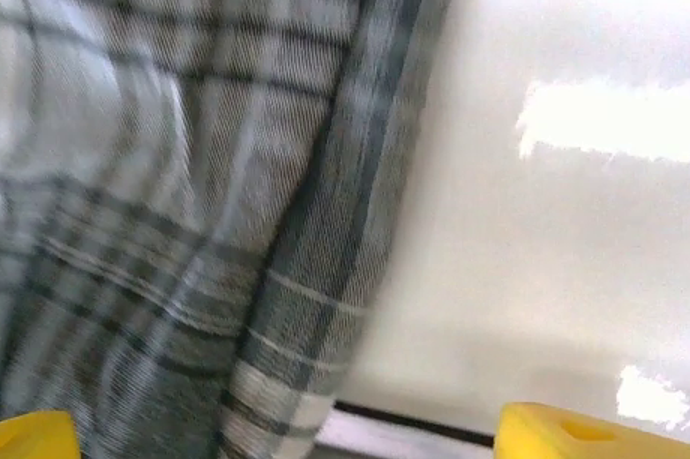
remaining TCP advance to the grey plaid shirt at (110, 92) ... 44 mm.
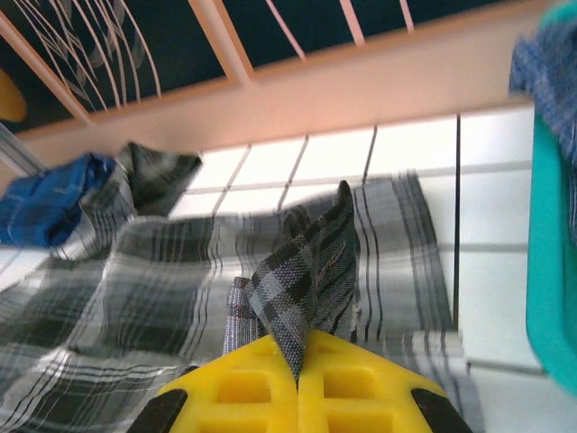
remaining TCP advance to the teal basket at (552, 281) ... 63 mm.
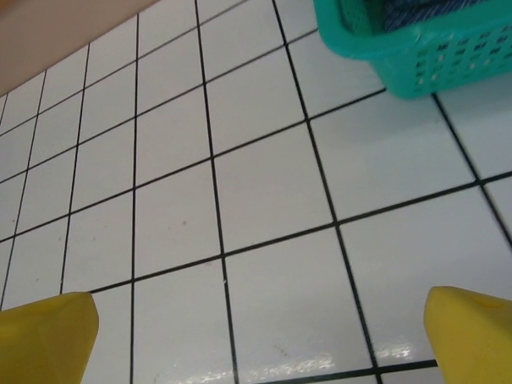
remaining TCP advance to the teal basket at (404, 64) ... 149 mm.
